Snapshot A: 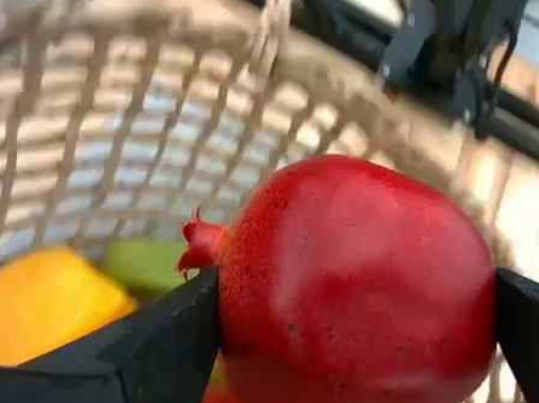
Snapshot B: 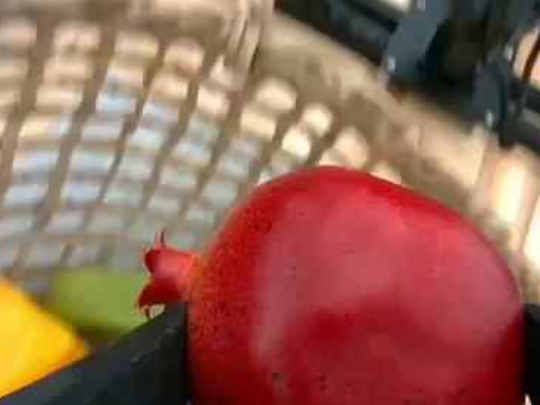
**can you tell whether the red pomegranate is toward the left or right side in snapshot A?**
Right.

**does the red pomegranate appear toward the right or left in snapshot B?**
Right.

